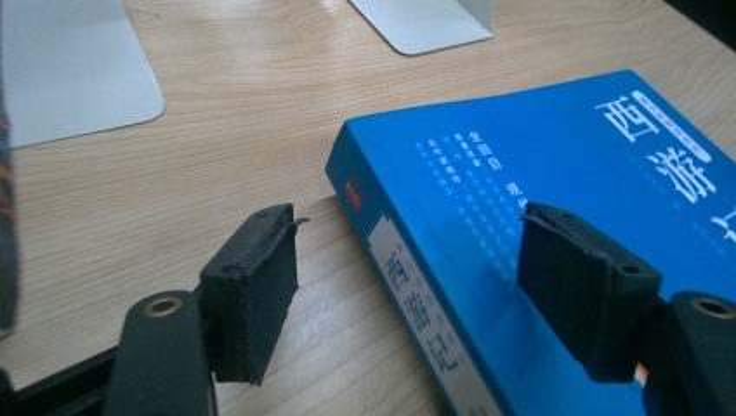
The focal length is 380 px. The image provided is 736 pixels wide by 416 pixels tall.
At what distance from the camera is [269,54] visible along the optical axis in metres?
0.198

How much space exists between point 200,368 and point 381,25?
0.761ft

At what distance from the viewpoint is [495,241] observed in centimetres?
11.6

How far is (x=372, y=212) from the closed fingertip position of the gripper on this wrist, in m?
0.015

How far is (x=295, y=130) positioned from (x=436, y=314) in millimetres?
110

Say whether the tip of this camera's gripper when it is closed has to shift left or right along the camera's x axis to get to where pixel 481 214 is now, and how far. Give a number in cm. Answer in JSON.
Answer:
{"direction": "right", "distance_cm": 2.6}

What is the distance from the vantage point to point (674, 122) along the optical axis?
180 mm

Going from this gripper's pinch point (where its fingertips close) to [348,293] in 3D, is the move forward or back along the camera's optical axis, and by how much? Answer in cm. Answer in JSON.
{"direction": "forward", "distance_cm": 2.7}

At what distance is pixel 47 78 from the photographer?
0.155m

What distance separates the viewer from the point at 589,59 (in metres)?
0.288

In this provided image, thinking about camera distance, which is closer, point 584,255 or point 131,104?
point 584,255

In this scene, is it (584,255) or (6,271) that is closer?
(584,255)

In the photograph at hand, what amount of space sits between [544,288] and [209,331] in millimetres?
68

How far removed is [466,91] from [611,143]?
0.298 ft

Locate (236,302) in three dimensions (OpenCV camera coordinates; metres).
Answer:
(-0.023, 0.017, 0.066)

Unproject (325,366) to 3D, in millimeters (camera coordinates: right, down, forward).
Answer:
(-15, 53, 125)

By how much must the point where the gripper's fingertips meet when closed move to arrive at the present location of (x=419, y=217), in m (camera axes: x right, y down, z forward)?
(0.005, -0.005, 0.000)

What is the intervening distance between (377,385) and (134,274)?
89 millimetres

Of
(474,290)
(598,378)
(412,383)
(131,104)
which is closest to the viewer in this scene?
(598,378)

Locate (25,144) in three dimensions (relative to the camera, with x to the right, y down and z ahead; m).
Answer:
(-0.127, -0.023, 0.138)

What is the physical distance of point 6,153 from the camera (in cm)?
13.2

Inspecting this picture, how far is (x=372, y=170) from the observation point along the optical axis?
0.120m

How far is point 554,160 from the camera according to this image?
0.472ft

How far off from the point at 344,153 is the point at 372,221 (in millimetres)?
26

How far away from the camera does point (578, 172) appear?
0.144 metres

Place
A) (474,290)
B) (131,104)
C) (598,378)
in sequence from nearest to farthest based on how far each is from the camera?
(598,378) < (474,290) < (131,104)

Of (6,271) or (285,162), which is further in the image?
(285,162)
